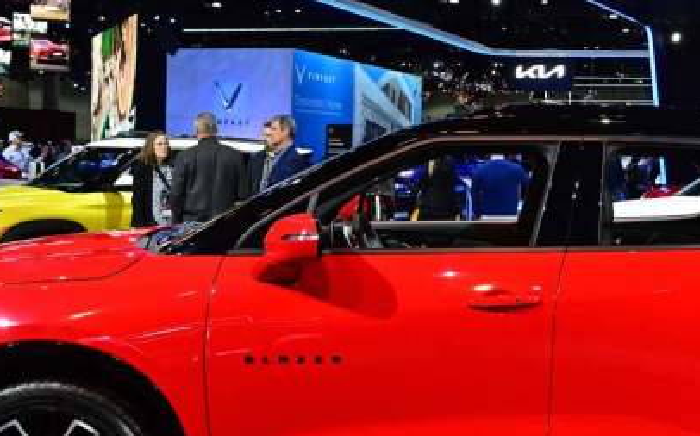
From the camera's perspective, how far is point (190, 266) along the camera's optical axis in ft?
10.9

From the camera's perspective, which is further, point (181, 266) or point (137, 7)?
point (137, 7)

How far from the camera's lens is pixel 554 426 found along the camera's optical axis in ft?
10.1

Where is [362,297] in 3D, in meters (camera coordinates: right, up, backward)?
(0.04, -0.25, -3.16)

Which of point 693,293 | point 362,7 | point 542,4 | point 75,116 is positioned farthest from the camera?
point 75,116

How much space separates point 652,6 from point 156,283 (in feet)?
53.5

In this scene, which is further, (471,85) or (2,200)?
(471,85)

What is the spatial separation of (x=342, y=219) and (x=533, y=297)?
0.86m

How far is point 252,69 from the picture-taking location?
1946 cm

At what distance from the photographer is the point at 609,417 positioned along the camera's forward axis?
9.95ft

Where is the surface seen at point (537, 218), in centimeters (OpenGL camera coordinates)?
(61, 0, -325)

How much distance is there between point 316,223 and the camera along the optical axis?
123 inches

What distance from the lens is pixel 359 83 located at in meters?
21.9

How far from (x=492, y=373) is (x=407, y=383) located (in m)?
0.26

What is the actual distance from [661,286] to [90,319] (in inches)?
69.9

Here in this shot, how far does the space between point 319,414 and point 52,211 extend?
24.2ft

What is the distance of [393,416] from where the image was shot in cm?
314

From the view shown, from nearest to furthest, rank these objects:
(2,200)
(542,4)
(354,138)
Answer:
(2,200) < (354,138) < (542,4)

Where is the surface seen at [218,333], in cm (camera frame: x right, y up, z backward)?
(-40, -36, -322)

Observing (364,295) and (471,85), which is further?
(471,85)

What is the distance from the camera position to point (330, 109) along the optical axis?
20.6 metres

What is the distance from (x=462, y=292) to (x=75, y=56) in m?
42.3

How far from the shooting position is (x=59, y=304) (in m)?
3.32
